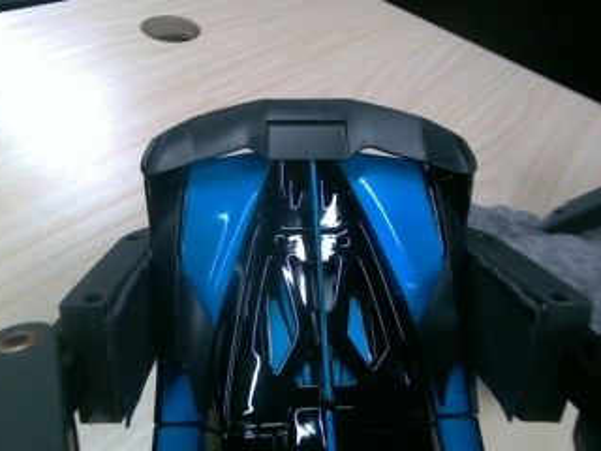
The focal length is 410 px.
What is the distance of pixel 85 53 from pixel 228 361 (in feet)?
0.992

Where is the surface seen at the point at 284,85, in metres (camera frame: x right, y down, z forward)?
(-0.013, -0.107, 0.311)

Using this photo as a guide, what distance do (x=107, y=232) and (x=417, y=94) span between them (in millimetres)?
266

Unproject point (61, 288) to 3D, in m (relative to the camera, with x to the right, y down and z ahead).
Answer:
(-0.104, 0.027, 0.169)

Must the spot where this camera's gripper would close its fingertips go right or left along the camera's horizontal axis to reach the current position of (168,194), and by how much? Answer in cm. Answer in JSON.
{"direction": "left", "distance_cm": 2.5}

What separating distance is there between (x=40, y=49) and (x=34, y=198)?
15.2 cm

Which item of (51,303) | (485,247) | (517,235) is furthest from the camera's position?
(517,235)

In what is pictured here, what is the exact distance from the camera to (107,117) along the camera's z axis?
24.7 cm

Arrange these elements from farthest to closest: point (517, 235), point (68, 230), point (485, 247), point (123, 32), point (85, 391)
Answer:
point (123, 32) → point (517, 235) → point (68, 230) → point (485, 247) → point (85, 391)

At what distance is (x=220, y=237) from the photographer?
75 millimetres

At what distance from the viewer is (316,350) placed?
7.1 centimetres

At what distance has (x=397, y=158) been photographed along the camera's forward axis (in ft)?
0.266

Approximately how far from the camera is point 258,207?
0.077 m

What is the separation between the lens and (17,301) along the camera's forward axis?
0.526 feet

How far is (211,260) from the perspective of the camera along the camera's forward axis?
0.074 m

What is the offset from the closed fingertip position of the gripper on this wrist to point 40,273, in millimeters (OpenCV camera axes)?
(-115, 14, 57)

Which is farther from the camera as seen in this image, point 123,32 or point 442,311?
point 123,32

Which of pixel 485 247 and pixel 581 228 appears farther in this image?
pixel 581 228

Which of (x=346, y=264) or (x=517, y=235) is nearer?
(x=346, y=264)

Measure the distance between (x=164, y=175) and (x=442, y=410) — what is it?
6.5 cm

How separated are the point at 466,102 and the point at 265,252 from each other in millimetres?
326

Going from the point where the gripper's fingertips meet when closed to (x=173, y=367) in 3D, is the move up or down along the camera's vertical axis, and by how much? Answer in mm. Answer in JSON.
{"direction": "down", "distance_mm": 18}

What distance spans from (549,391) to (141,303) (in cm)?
6.7

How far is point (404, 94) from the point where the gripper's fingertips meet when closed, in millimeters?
265

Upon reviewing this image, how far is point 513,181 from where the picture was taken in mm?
289

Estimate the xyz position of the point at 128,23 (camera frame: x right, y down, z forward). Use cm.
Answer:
(-14.4, -16.9, 32.8)

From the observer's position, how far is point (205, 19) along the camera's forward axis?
35.7cm
